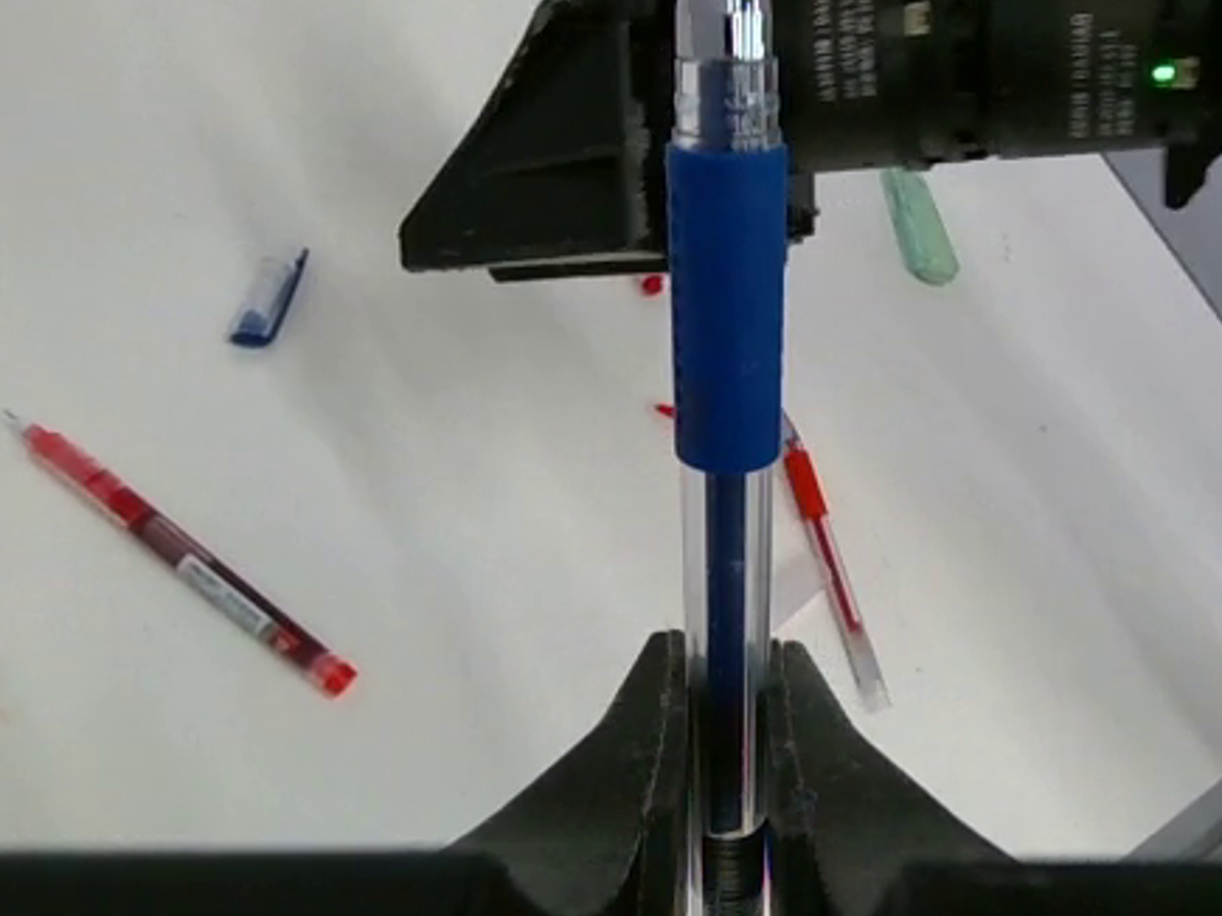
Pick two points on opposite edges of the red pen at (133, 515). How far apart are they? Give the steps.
Actual span ≈ 12.5 cm
Endpoints: (7, 414), (346, 687)
Apparent span = sqrt((346 - 7)^2 + (687 - 414)^2) = 435 px
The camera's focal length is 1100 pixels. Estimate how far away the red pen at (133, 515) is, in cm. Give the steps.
Distance = focal length * actual span / apparent span = 1100 * 12.5 / 435 = 31.6 cm
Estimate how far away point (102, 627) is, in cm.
29.6
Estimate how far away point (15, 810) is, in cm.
26.6
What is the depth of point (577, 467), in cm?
40.2
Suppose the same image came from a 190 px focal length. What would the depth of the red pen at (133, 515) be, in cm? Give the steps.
Distance = focal length * actual span / apparent span = 190 * 12.5 / 435 = 5.5 cm
